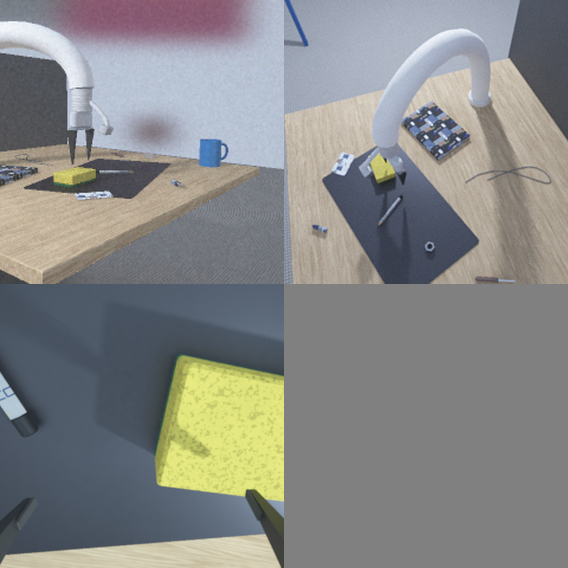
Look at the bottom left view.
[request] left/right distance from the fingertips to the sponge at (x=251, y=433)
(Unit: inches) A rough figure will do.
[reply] 2 in to the right or so.
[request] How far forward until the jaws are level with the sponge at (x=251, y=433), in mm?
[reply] About 15 mm, forward only.
